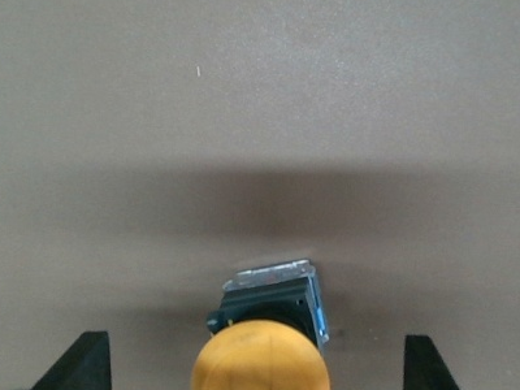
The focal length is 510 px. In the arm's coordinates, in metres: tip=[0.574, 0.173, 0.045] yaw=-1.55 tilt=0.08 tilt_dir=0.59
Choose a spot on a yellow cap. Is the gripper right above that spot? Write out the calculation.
Yellow cap: pixel (259, 377)
Spot straight below the gripper: (262, 347)
Error right in the image ≈ 0.002 m
Error up in the image ≈ 0.005 m (measured in the arm's xy plane; from this camera angle, the point appears below the landing spot)
Image right, in the arm's axes = (cos(yaw), sin(yaw)) = (cos(-1.55), sin(-1.55)) = (0.021, -1.000)
Image up, in the arm's axes = (-sin(yaw), cos(yaw)) = (1.000, 0.021)
Move = error right × image right + error up × image up = 0.002 × (0.021, -1.000) + 0.005 × (1.000, 0.021) = (0.005, -0.002) m
New position = tip + move = (0.574, 0.173) + (0.005, -0.002) = (0.579, 0.171) m
Length of the move = √(0.005² + (-0.002)²) = 0.005 m
Lined up (within 0.02 m)? 0.005 < 0.02, so yes
